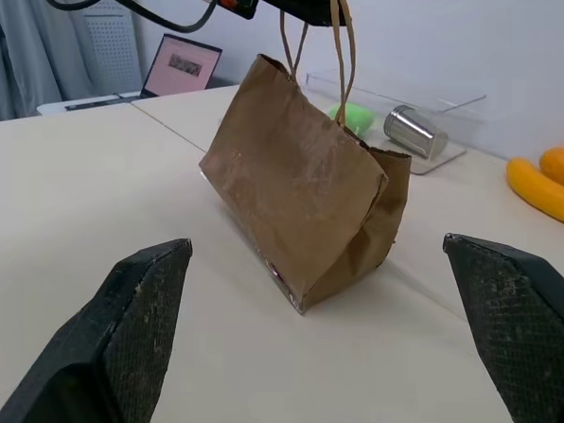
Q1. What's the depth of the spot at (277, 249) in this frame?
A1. 12.9 in

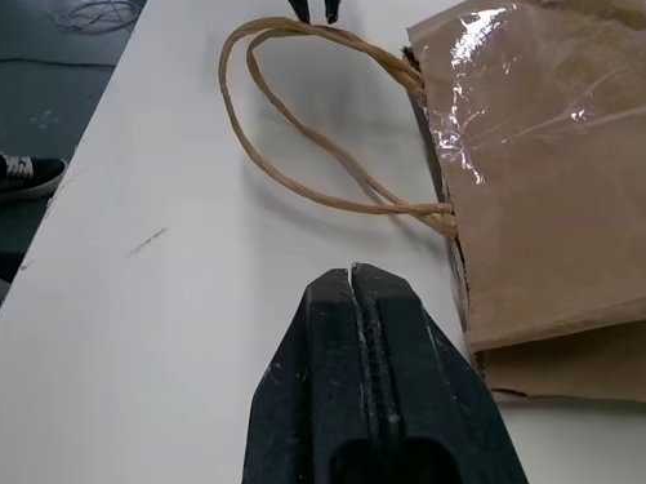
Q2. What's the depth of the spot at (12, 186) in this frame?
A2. 43.7 in

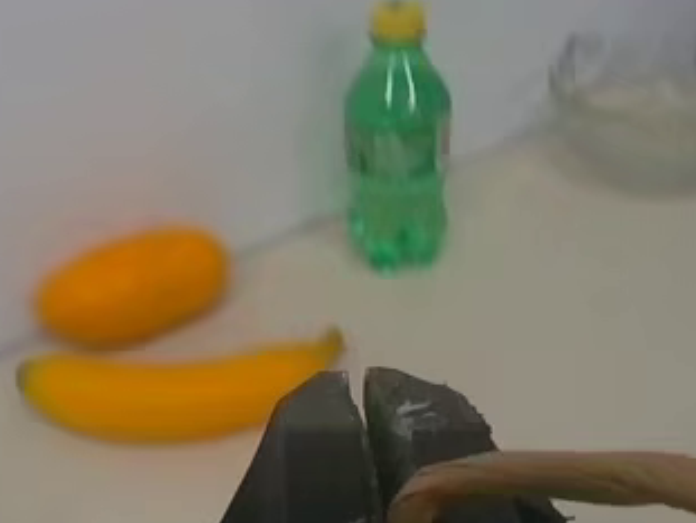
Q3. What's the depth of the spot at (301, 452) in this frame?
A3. 2.8 in

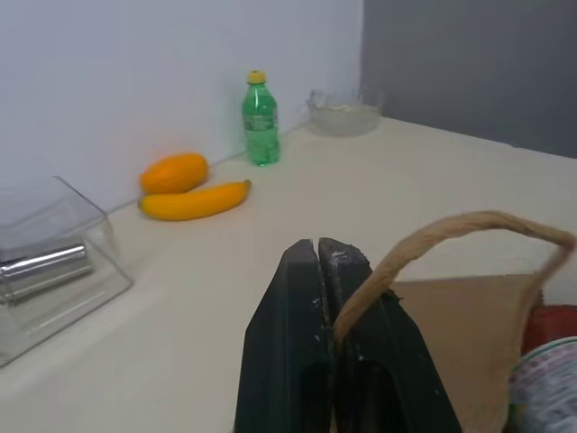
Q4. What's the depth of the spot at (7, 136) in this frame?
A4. 17.5 in

